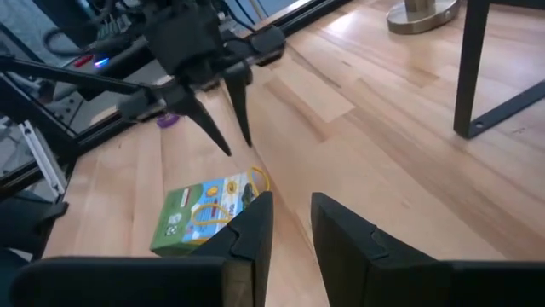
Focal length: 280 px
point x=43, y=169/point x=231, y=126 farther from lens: point x=43, y=169
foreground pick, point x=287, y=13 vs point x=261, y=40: point x=261, y=40
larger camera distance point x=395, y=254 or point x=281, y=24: point x=281, y=24
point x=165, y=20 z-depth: 25 cm
